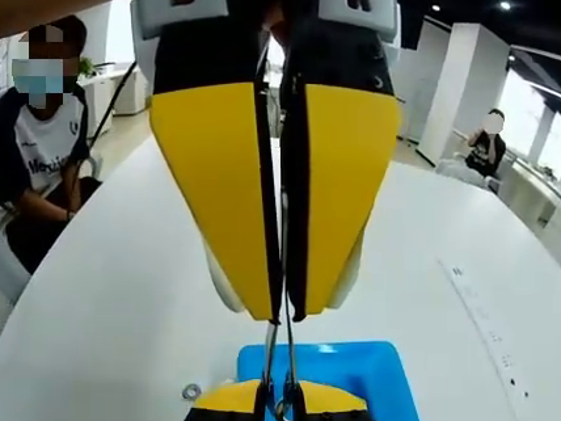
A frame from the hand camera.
Question: distance camera point (x=317, y=179)
Round it.
Answer: 5 cm

Question: Between point (x=317, y=179) and point (x=472, y=85), what's the distance? Round it.
Answer: 444 cm

Question: Need depth of point (x=435, y=45) from the camera. Round it.
Answer: 337 cm

Question: Could you work out the distance between point (x=148, y=155) and point (x=325, y=362)? Round it.
Answer: 54 cm

Question: Order point (x=325, y=362) and point (x=472, y=85) by distance to the camera: which is closest?
Answer: point (x=325, y=362)

Question: What's the camera depth reading for point (x=405, y=243)? Round it.
Answer: 41 cm

Question: What's the distance to point (x=148, y=155) from the camera position? Round it.
Answer: 55 cm

Question: How far does point (x=517, y=228) lie from the point of view of this shot? Round it.
Answer: 62 cm

